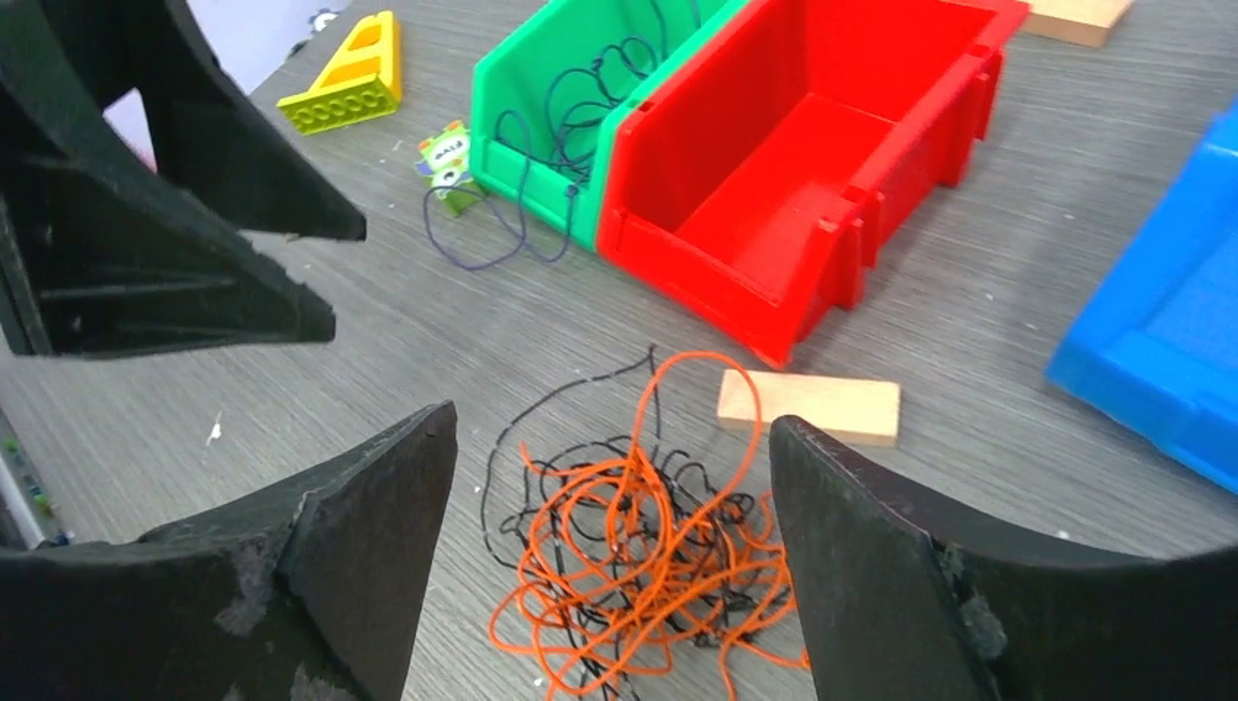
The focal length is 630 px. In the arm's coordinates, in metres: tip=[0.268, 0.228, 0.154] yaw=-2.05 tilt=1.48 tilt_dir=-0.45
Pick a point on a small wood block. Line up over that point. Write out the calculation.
Small wood block: at (848, 408)
Where the gripper would land: (709, 564)
Offset right in the image ≈ 0.064 m
Offset up in the image ≈ 0.059 m
Image right, in the arm's axes = (cos(yaw), sin(yaw)) = (cos(-2.05), sin(-2.05)) = (-0.461, -0.887)
Image up, in the arm's axes = (-sin(yaw), cos(yaw)) = (0.887, -0.461)
Move = offset right × image right + offset up × image up = 0.064 × (-0.461, -0.887) + 0.059 × (0.887, -0.461) = (0.023, -0.084) m
Target = tip + move = (0.268, 0.228) + (0.023, -0.084) = (0.291, 0.144) m
Length of the move = √(0.023² + (-0.084)²) = 0.087 m
Lined up already (within 0.02 m)? 0.087 ≥ 0.02, so no
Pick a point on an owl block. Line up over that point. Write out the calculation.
Owl block: at (444, 149)
Where the gripper would land: (709, 564)
Offset right in the image ≈ -0.159 m
Offset up in the image ≈ 0.289 m
Image right, in the arm's axes = (cos(yaw), sin(yaw)) = (cos(-2.05), sin(-2.05)) = (-0.461, -0.887)
Image up, in the arm's axes = (-sin(yaw), cos(yaw)) = (0.887, -0.461)
Move = offset right × image right + offset up × image up = -0.159 × (-0.461, -0.887) + 0.289 × (0.887, -0.461) = (0.330, 0.008) m
Target = tip + move = (0.268, 0.228) + (0.330, 0.008) = (0.598, 0.236) m
Length of the move = √(0.330² + 0.008²) = 0.330 m
Lined up already (within 0.02 m)? 0.330 ≥ 0.02, so no
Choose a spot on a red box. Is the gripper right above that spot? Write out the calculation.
Red box: at (793, 142)
Where the gripper would land: (709, 564)
Offset right in the image ≈ 0.067 m
Offset up in the image ≈ 0.234 m
Image right, in the arm's axes = (cos(yaw), sin(yaw)) = (cos(-2.05), sin(-2.05)) = (-0.461, -0.887)
Image up, in the arm's axes = (-sin(yaw), cos(yaw)) = (0.887, -0.461)
Move = offset right × image right + offset up × image up = 0.067 × (-0.461, -0.887) + 0.234 × (0.887, -0.461) = (0.177, -0.167) m
Target = tip + move = (0.268, 0.228) + (0.177, -0.167) = (0.445, 0.061) m
Length of the move = √(0.177² + (-0.167)²) = 0.243 m
Lined up (within 0.02 m)? 0.243 ≥ 0.02, so no
